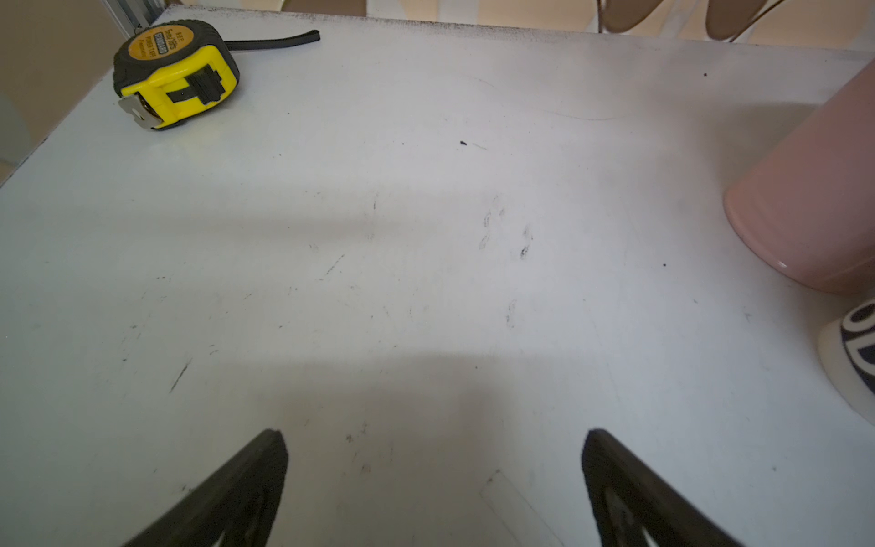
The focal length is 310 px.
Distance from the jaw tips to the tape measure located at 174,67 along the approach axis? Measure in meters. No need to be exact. 0.17 meters
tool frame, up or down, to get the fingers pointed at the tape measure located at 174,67 up
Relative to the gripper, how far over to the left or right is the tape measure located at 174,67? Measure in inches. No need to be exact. left 7 inches
